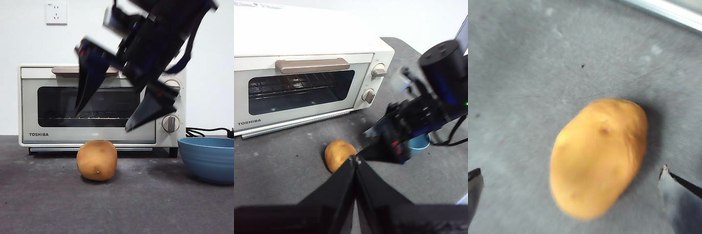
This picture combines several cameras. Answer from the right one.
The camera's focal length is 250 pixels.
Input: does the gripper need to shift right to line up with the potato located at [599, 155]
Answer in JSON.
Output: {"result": true}
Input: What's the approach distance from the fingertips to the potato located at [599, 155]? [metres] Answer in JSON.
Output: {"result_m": 0.03}
